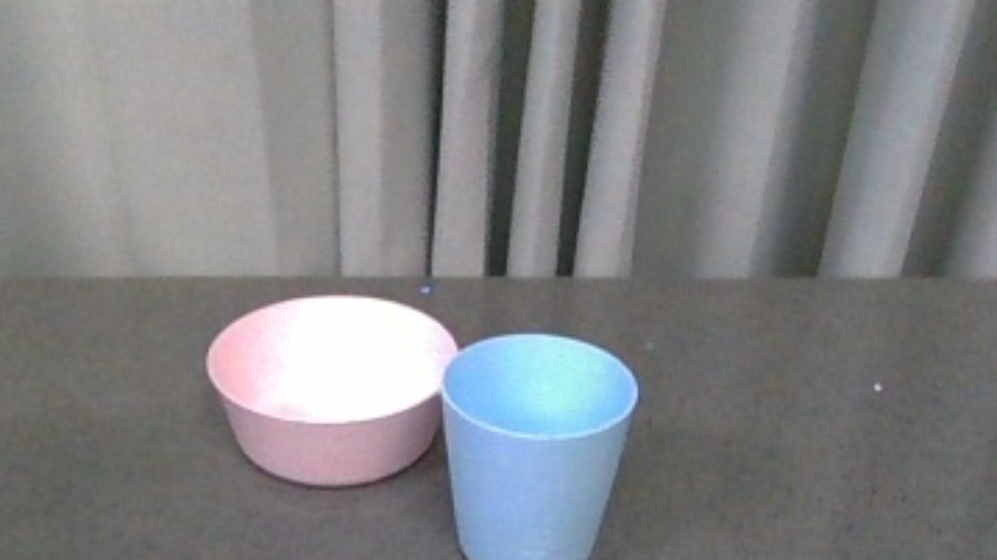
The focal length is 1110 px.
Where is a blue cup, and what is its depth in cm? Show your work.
Pixel: (541, 405)
Endpoints: (449, 459), (619, 459)
Size in pixels = 619 − 449 = 170 px
Physical size ≈ 6.6 cm
Distance from the camera = focal length × physical size ÷ size in pixels = 1110 × 6.6 ÷ 170 = 43.1 cm
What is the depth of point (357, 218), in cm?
68.9
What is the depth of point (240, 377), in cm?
55.6
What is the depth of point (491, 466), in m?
0.426
